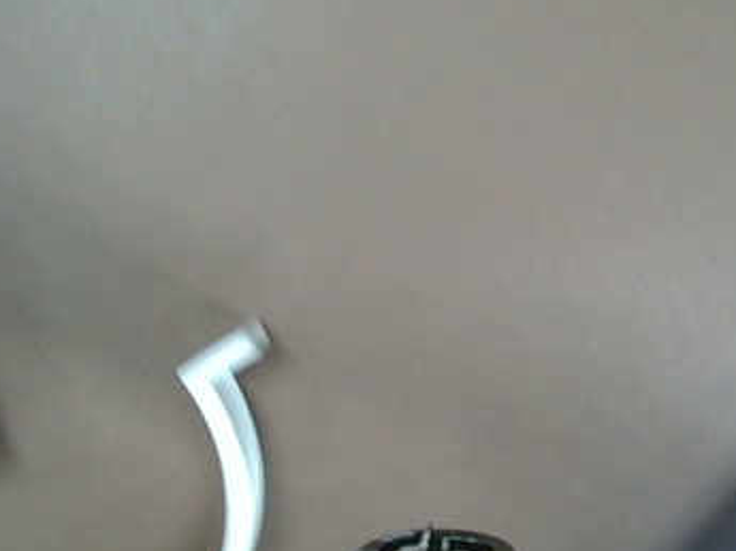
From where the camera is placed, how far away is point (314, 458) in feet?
0.977

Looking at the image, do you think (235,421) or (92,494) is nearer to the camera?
(235,421)

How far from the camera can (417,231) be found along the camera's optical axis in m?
0.288

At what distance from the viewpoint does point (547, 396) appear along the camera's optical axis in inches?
11.59

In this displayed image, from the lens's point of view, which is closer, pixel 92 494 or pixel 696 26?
pixel 696 26

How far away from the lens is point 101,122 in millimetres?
287

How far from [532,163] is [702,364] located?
9.8 centimetres

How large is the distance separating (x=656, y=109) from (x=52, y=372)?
22.7 cm

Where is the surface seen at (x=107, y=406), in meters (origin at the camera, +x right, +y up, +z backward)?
(-0.089, -0.046, -0.297)

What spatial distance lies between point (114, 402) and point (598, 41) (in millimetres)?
208

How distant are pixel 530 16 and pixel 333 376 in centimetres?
14.1

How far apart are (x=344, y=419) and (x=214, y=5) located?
0.144 metres

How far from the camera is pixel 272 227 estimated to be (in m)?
0.289

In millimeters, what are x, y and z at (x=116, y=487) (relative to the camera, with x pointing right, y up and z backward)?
(-87, -75, -300)

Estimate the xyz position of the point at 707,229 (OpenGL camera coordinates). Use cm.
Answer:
(12.2, 1.7, -28.7)

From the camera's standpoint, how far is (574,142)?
0.284 m

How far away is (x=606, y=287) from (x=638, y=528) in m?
0.095

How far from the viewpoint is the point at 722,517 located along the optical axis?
29.9 cm

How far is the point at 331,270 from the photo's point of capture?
0.291 meters

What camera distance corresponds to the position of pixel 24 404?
0.977 feet

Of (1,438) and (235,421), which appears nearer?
(235,421)
